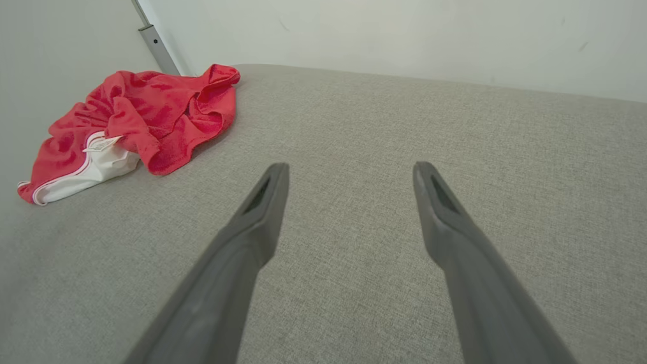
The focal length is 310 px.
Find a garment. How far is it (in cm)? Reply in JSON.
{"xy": [138, 120], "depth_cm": 34.2}
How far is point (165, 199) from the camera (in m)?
0.287
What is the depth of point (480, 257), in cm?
7.0
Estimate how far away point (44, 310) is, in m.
0.232
